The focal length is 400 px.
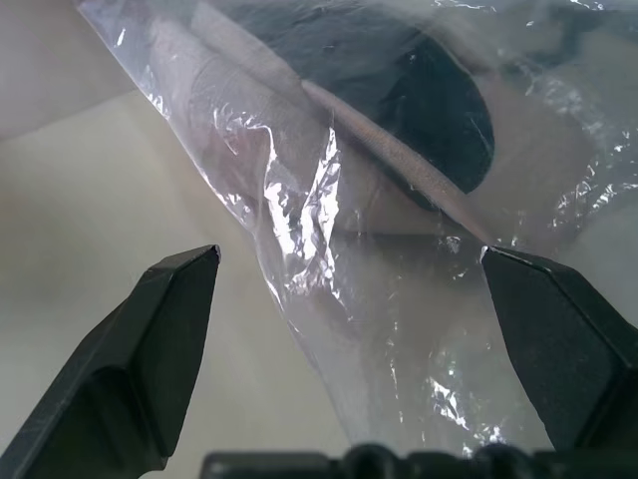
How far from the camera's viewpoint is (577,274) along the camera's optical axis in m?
0.08

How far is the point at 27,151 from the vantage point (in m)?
0.20

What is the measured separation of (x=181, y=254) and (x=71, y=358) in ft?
0.12

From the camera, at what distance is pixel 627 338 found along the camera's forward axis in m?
0.06

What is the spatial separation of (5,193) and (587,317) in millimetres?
233

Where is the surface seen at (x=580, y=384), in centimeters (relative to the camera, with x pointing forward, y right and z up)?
(6.6, 4.5, -2.5)

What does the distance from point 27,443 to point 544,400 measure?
8.7 cm

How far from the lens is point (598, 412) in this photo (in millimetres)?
62

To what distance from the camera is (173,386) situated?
0.07 metres

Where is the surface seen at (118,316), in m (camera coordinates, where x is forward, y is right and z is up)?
(0.067, -0.034, -0.013)

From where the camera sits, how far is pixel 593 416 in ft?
0.21

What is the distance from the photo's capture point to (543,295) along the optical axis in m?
0.08

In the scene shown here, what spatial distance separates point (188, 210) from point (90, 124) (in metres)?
0.09

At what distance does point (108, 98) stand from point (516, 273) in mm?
235

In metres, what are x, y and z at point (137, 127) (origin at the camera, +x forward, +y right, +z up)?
(0.215, -0.100, 0.063)

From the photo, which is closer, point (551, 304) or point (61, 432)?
point (61, 432)

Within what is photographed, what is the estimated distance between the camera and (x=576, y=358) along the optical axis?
0.07 m

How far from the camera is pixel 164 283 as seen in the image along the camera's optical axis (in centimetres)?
7.3
